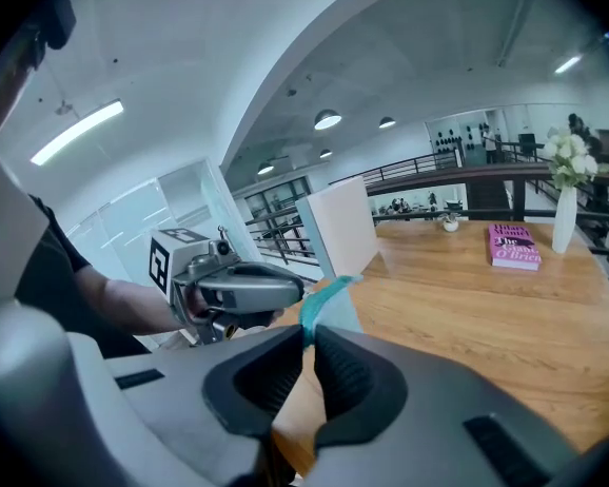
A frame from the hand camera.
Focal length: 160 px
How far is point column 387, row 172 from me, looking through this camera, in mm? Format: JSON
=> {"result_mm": 4975}
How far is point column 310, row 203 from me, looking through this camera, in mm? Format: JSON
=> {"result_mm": 452}
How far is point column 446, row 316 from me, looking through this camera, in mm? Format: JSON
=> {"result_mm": 263}
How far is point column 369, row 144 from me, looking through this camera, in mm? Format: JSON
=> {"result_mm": 4870}
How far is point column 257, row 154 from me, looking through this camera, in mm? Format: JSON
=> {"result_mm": 4422}
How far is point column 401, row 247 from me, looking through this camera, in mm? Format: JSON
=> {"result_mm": 580}
